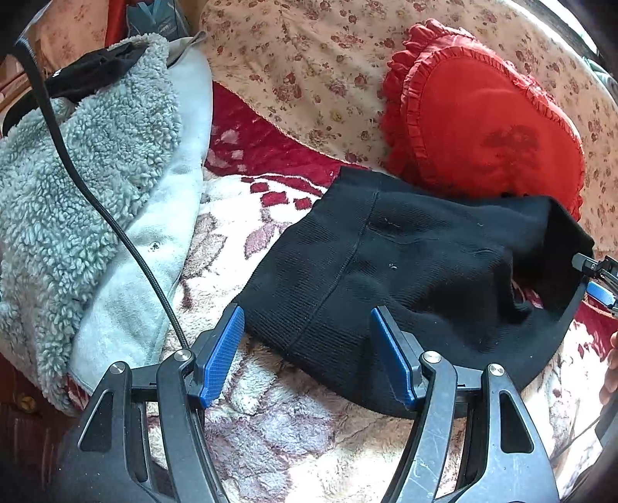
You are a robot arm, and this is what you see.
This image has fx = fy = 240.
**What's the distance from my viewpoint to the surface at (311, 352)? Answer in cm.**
Seen from the camera, the surface at (311, 352) lies at a depth of 13 cm.

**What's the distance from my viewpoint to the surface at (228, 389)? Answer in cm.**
Seen from the camera, the surface at (228, 389) lies at a depth of 13 cm.

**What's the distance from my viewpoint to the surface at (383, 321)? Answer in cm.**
Seen from the camera, the surface at (383, 321) lies at a depth of 10 cm.

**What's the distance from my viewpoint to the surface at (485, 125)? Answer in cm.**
Seen from the camera, the surface at (485, 125) lies at a depth of 21 cm.

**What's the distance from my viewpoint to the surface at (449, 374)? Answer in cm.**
Seen from the camera, the surface at (449, 374) lies at a depth of 6 cm.

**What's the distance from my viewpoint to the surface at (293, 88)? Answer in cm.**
Seen from the camera, the surface at (293, 88) lies at a depth of 37 cm.

